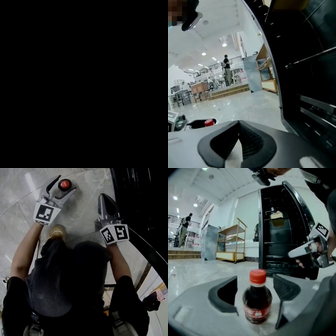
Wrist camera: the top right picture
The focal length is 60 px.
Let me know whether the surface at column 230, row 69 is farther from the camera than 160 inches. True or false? False
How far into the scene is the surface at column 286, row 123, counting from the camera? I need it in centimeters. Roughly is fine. 21 centimeters
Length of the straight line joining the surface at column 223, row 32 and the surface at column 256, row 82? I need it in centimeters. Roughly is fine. 278 centimeters
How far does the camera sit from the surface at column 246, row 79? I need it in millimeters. 2238 millimeters
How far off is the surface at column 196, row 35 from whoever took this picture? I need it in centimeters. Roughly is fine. 168 centimeters
